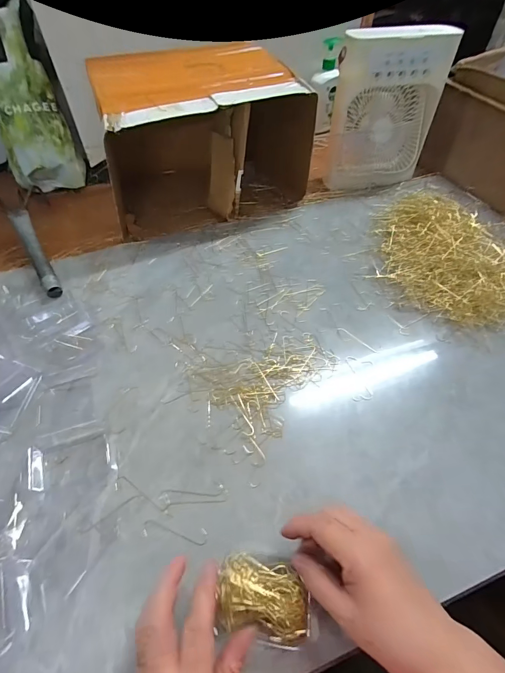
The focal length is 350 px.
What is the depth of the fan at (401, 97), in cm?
67.9
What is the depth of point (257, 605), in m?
0.279
